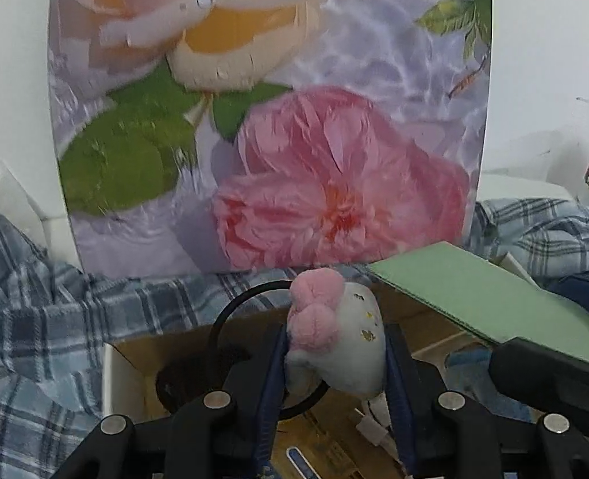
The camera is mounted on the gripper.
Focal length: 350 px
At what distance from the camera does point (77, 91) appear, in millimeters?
179 mm.
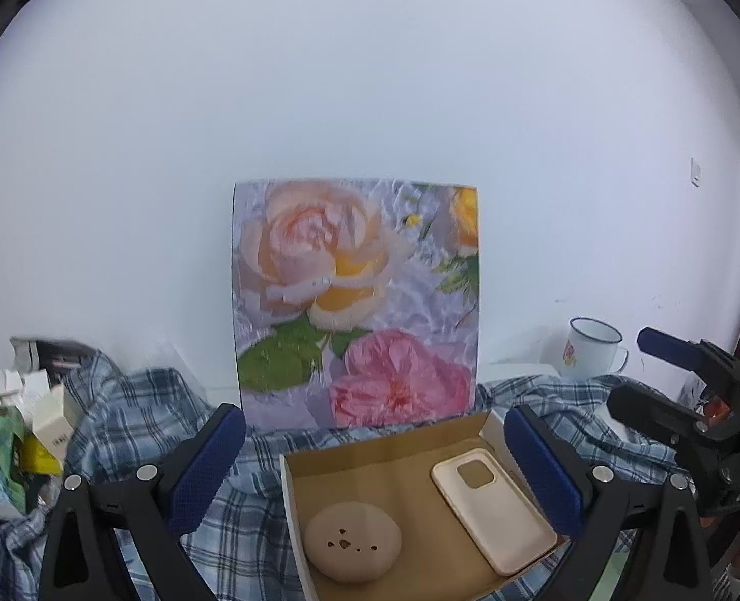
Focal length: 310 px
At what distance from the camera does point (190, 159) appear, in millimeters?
320 mm.
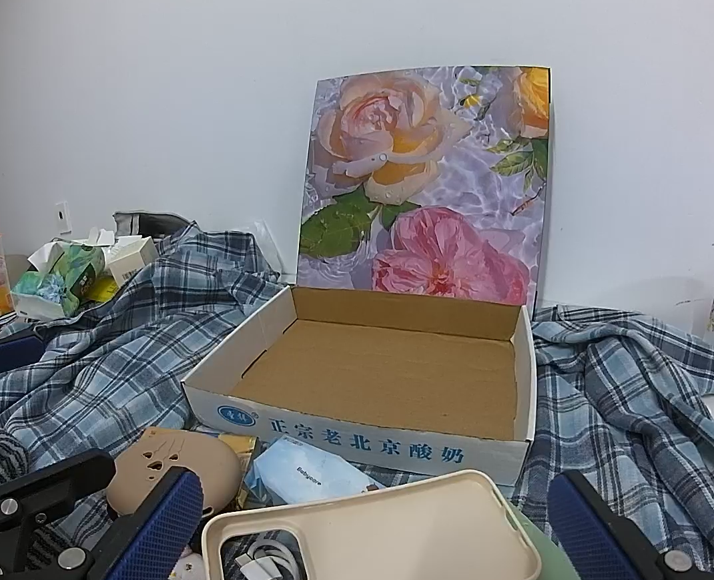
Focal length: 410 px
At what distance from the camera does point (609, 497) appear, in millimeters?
191 mm.
